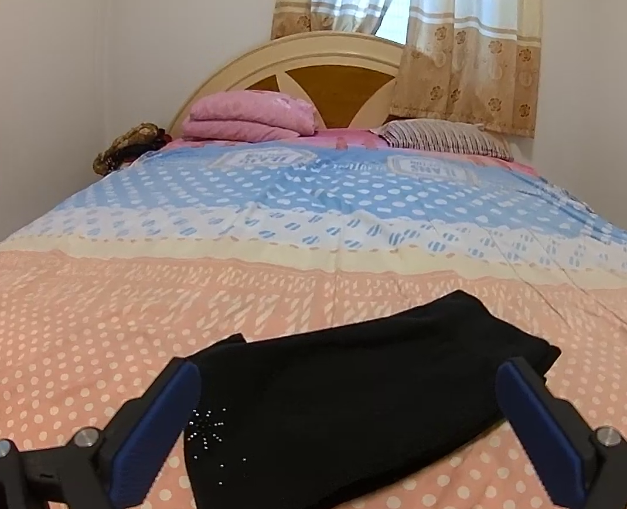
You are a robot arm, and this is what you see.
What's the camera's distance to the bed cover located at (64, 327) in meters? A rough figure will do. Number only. 0.4
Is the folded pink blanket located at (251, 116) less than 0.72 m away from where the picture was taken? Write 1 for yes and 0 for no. 0
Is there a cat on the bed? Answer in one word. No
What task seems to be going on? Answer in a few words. Folding or handling clothing
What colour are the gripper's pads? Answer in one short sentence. The gripper's pads are dark blue.
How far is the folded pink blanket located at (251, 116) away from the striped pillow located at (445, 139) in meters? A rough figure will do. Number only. 0.9
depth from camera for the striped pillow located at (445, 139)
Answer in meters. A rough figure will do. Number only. 1.5
